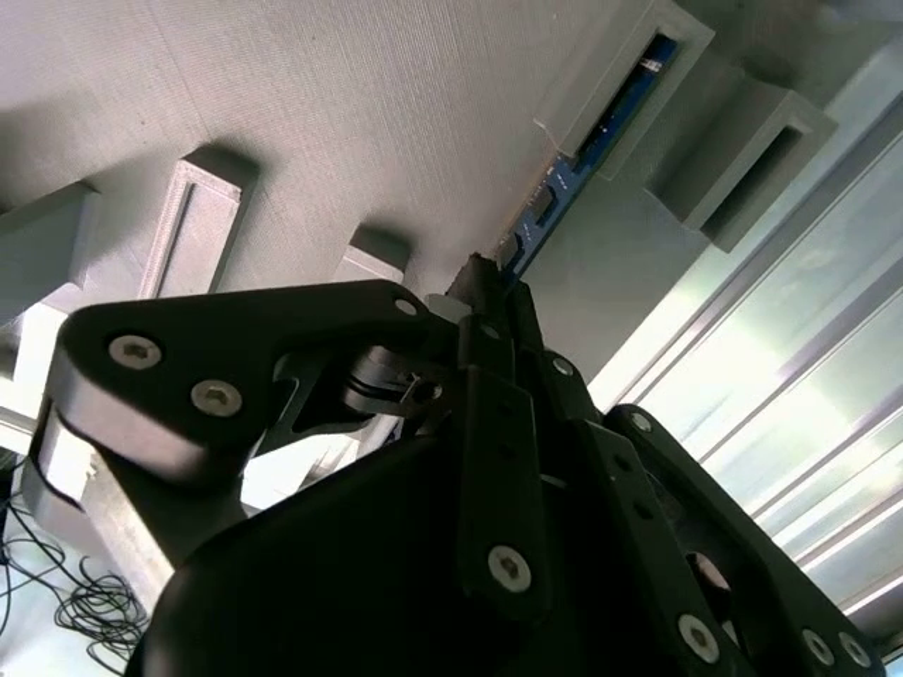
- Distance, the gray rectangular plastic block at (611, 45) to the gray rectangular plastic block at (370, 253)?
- 7.7 cm
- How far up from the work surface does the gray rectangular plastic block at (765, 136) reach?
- 2.3 cm
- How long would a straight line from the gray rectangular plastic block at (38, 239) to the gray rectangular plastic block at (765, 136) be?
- 17.8 cm
